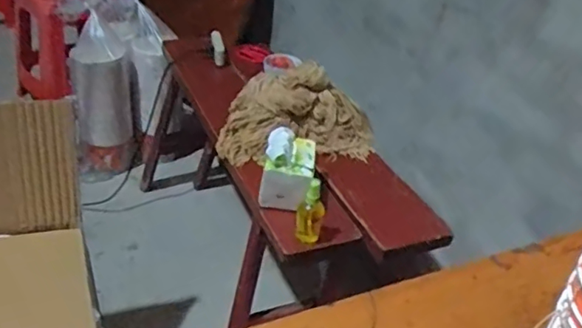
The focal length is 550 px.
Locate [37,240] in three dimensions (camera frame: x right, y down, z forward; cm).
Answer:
(-46.2, 13.9, 100.6)

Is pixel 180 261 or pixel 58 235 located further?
pixel 180 261

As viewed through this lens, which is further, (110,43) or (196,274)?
(110,43)

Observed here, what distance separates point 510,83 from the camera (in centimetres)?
105.2

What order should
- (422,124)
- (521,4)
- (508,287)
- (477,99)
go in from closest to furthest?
(508,287) → (521,4) → (477,99) → (422,124)

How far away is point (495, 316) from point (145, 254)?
1181mm

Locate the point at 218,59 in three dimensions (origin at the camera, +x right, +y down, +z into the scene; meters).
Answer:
(-0.208, -0.299, 1.581)

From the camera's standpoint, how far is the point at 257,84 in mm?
1198

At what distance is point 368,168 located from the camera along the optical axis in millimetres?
1245

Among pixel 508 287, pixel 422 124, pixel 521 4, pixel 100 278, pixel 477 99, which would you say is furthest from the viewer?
pixel 100 278

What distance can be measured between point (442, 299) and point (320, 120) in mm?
677

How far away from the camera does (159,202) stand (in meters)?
1.82

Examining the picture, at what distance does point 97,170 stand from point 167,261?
49.5 centimetres

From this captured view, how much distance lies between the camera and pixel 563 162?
3.167 feet

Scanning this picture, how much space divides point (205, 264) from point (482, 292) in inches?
42.23

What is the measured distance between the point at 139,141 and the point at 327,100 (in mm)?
845

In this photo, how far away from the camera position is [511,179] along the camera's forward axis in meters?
1.06

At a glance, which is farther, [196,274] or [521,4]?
[196,274]

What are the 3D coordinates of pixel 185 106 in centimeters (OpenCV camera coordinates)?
(-34.7, -19.0, 180.7)

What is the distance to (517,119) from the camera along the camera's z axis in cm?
104.9

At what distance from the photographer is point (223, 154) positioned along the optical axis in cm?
120.3

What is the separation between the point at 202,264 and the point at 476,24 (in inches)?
38.38

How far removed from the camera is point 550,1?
0.95m
